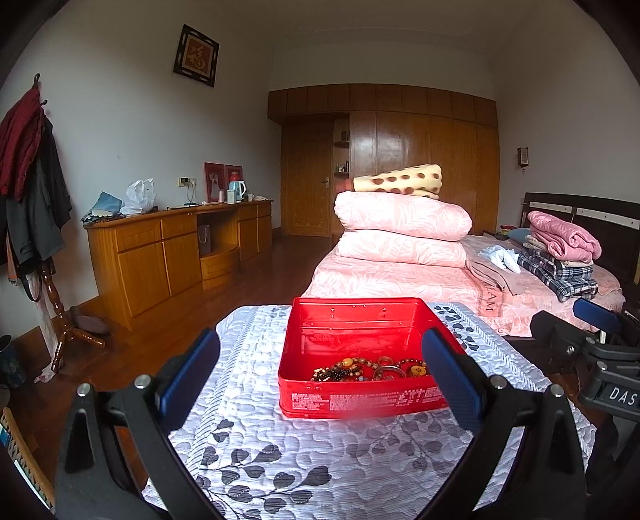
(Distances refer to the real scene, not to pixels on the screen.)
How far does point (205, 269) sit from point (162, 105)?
1.59 m

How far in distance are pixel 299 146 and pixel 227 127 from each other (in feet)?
5.33

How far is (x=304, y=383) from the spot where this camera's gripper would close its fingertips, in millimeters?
143

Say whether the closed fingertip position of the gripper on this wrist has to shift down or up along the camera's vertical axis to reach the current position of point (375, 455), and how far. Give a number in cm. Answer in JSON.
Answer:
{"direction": "down", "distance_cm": 17.2}

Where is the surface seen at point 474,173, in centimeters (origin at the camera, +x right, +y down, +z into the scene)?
(223.7, -131.5, 291.7)

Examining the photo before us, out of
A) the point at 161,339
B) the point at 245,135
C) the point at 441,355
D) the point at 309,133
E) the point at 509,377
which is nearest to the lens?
the point at 441,355

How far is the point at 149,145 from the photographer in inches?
60.32

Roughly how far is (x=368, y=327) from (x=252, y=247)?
2366mm

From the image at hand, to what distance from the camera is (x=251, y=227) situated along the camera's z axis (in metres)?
2.60

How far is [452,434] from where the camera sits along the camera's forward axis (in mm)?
211

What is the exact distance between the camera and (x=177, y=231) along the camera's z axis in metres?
1.53

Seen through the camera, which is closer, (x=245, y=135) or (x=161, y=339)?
(x=161, y=339)

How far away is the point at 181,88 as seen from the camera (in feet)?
5.43

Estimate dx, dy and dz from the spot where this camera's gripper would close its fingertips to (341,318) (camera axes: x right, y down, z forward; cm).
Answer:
(3.8, 7.1, 33.3)

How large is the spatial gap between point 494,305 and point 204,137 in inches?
112.88

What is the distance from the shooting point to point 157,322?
4.319 feet

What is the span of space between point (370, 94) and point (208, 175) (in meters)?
2.58

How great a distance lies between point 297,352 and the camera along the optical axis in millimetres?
386

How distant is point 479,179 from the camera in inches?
114.67

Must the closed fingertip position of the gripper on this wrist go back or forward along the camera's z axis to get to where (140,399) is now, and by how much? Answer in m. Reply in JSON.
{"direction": "back", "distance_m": 0.078}

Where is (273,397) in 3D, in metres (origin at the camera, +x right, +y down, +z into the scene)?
(-0.064, 0.180, 0.289)

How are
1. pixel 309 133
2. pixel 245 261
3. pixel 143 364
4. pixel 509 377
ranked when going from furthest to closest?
pixel 309 133 → pixel 245 261 → pixel 143 364 → pixel 509 377

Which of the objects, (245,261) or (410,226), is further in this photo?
(245,261)

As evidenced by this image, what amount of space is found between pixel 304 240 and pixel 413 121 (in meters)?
2.51

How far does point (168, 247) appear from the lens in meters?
1.46

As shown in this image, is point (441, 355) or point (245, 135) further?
point (245, 135)

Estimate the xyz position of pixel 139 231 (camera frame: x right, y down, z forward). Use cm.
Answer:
(-111.5, -19.5, 119.3)
